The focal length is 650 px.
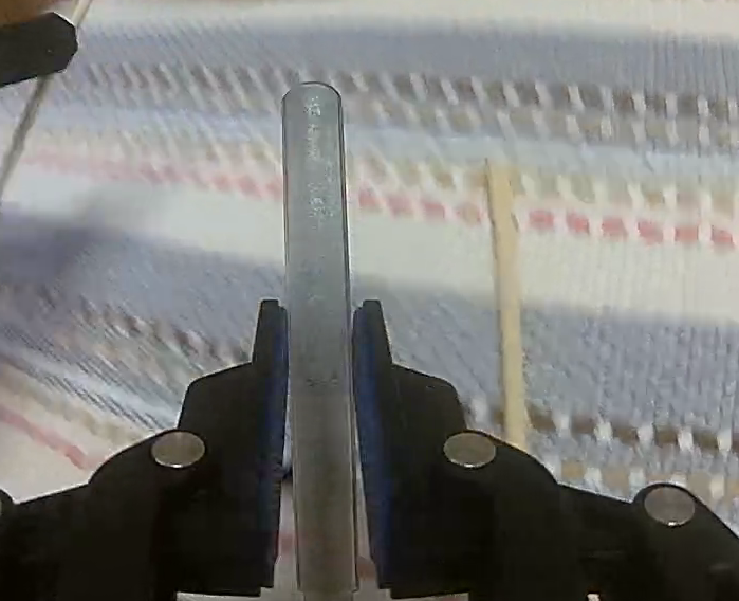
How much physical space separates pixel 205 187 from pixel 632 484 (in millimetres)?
202

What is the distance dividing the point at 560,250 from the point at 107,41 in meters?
0.282

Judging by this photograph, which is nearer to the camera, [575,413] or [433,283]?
[575,413]

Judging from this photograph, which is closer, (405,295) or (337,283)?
(337,283)

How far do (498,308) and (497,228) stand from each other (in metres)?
0.030

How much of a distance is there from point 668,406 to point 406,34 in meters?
0.194

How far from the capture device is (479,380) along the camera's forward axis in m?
0.207

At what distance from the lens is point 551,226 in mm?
222

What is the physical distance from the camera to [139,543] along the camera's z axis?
6.7cm

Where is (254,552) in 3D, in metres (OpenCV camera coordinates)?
(-0.013, 0.031, 0.075)

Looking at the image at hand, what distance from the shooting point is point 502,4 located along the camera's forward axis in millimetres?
270

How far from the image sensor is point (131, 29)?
33.4 centimetres

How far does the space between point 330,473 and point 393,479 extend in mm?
41

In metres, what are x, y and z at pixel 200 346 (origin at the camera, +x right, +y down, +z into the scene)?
(-0.062, 0.018, 0.237)

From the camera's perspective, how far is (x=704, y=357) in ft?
0.620

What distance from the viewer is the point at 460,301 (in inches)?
8.66

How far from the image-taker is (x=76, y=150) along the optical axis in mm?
301

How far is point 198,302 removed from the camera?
0.805 feet

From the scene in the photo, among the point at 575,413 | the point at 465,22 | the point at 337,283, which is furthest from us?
the point at 465,22

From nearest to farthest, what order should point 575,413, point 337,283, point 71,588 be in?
1. point 71,588
2. point 337,283
3. point 575,413

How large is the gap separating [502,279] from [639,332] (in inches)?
1.97

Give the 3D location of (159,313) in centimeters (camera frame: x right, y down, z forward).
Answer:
(-8.2, 0.7, 24.7)
